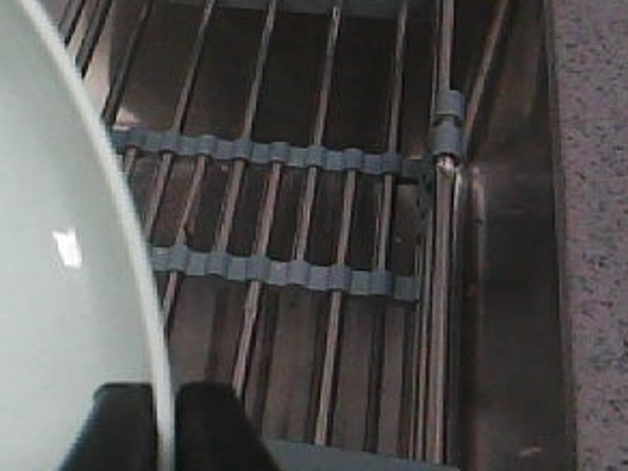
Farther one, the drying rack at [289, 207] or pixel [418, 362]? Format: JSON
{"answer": "drying rack at [289, 207]"}
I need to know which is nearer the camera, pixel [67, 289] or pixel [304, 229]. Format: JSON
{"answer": "pixel [67, 289]"}
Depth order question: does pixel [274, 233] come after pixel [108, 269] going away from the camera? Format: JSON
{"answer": true}
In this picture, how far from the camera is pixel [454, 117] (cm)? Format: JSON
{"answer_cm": 43.7}
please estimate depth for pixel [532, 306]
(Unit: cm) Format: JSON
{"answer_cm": 38.1}
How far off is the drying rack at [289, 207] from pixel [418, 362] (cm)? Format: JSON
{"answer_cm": 10.1}
